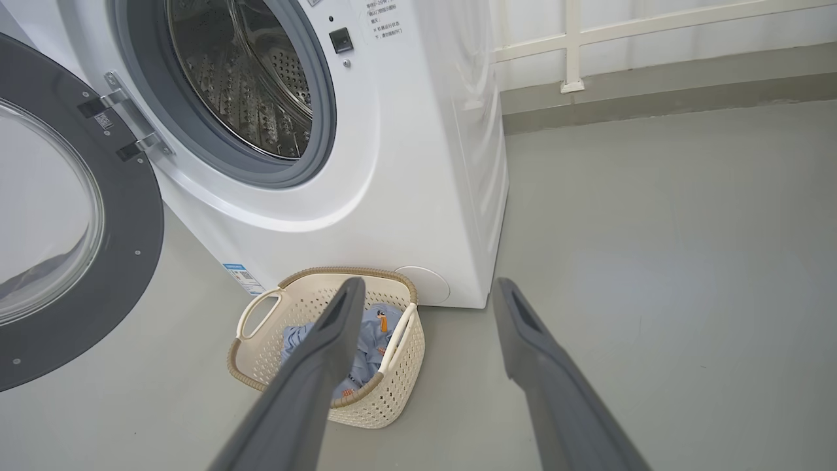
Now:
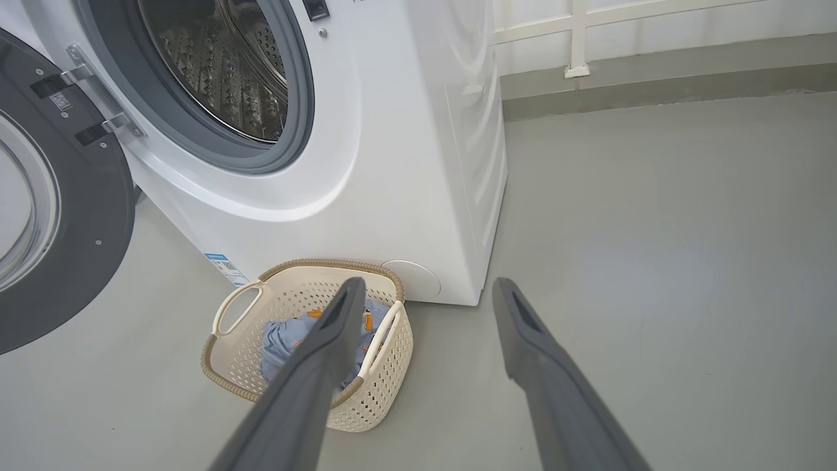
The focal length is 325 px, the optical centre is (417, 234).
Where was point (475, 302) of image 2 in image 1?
[482, 305]
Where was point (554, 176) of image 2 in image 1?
[553, 186]
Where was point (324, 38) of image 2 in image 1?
[347, 68]
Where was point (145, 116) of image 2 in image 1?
[174, 135]
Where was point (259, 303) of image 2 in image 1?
[279, 309]
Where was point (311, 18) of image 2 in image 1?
[337, 51]
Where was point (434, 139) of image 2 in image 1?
[445, 154]
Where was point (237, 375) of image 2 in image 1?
[259, 377]
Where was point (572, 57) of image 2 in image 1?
[567, 73]
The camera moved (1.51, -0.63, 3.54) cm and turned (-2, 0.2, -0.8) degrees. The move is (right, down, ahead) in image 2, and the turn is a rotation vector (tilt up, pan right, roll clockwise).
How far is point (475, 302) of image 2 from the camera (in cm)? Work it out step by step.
In image 1: (482, 305)
Lens distortion: small
Without the rotation = (482, 305) rotated by (2, -0.2, 0.8) degrees = (479, 294)
Parallax in y = 294 - 302 = -8 px, too small to triangulate
Depth ~ 50.7 cm
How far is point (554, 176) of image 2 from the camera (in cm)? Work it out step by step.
In image 1: (553, 186)
Lens distortion: small
Without the rotation = (553, 186) rotated by (2, -0.2, 0.8) degrees = (553, 176)
Parallax in x = 553 - 554 = -1 px, too small to triangulate
Depth ~ 75.6 cm
